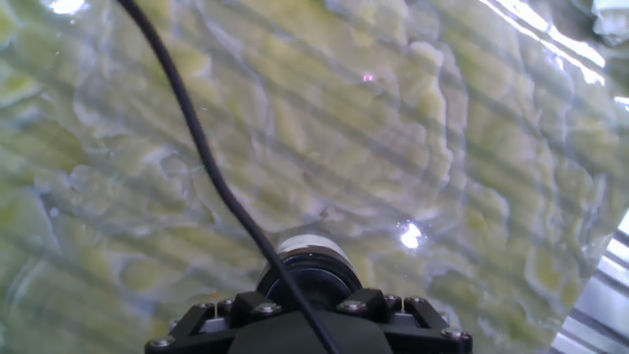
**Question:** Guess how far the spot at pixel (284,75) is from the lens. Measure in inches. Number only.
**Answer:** 14.0

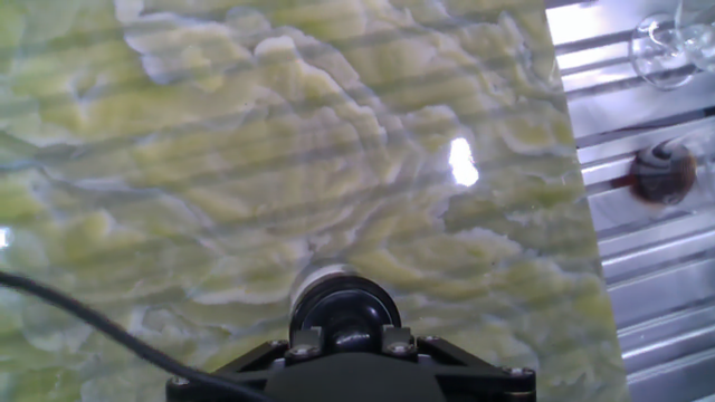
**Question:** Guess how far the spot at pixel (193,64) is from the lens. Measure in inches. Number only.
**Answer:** 15.1

